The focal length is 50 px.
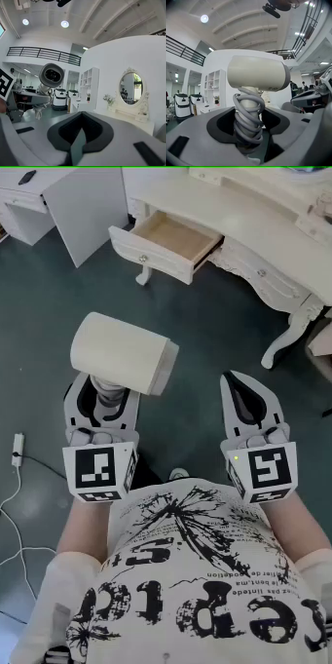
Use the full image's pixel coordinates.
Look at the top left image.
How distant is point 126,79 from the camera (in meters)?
0.897

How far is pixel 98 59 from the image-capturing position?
1.844 m

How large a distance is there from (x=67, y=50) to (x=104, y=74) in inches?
144.68

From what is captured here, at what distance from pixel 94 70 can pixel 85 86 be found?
2.293 ft

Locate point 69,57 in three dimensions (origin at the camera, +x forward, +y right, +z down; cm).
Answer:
(369.5, -98.8, -186.6)

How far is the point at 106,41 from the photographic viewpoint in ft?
13.570

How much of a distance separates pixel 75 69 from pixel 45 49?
2667 millimetres

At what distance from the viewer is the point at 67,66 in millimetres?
3464

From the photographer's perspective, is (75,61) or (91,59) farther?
(75,61)

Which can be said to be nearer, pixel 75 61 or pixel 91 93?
pixel 91 93

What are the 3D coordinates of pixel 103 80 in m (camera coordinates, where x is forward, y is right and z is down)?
(1.486, 0.580, -0.062)

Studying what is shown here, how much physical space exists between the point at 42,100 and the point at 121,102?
1169mm

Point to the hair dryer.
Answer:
(51, 75)

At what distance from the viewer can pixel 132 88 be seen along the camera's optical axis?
0.779 metres

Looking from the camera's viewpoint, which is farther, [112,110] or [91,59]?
[91,59]

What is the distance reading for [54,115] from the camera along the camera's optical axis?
1775 millimetres

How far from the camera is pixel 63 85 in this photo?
3.278 m

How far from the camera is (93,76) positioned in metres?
1.661
